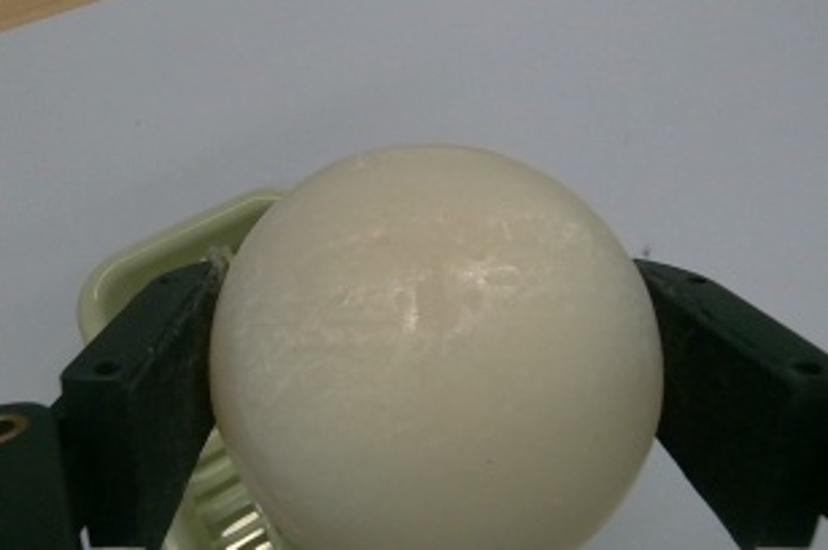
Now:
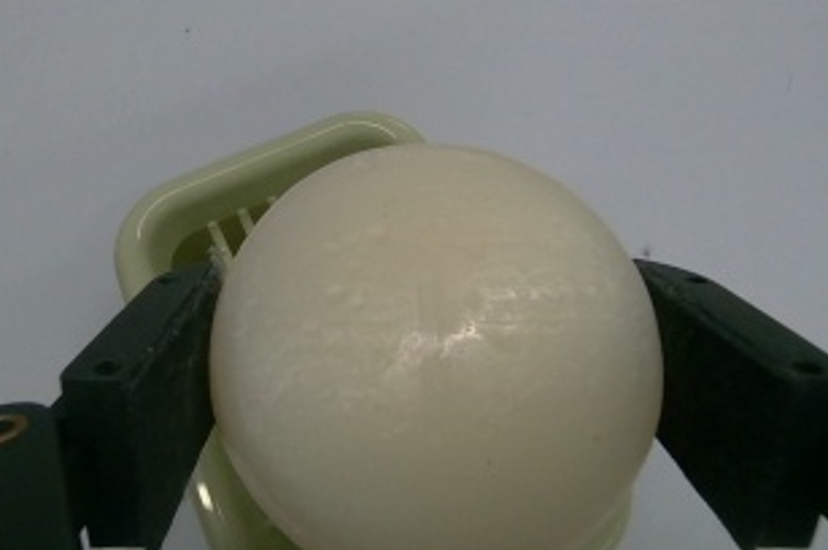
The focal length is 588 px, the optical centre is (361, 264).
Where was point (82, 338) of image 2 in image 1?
[52, 378]
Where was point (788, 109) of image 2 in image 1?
[627, 158]
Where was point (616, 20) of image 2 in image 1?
[489, 91]
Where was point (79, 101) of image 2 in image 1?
[46, 182]
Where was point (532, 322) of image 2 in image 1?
moved
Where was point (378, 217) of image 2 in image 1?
moved
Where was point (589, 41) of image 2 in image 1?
[467, 110]
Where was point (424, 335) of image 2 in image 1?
moved
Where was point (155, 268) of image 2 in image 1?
[106, 317]
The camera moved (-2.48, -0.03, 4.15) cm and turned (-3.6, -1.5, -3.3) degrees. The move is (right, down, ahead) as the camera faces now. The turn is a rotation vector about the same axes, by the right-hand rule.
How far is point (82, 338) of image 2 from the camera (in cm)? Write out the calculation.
Match in image 1: (52, 378)
Lens distortion: small
With the camera's turn undone = (52, 378) rotated by (3.6, 1.5, 3.3) degrees = (69, 322)
Shift in y = 322 - 338 = -16 px
Pixels from centre = 322 - 264 = 58 px
Depth = (focal length * move down - pixels from centre * move ahead) / shift = (588 * (-0.03) - 58 * 4.15) / (-16) = (-17.64 - 240.7) / (-16) = -258.34 / (-16) = 16.1 cm
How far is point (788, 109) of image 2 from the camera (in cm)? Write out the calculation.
Match in image 1: (627, 158)
Lens distortion: small
With the camera's turn undone = (627, 158) rotated by (3.6, 1.5, 3.3) degrees = (656, 134)
Shift in x = 656 - 788 = -132 px
Pixels from centre = 656 - 361 = 295 px
Depth = (focal length * move right - pixels from centre * move ahead) / shift = (588 * (-2.48) - 295 * 4.15) / (-132) = (-1458.24 - 1224.25) / (-132) = -2682.49 / (-132) = 20.3 cm
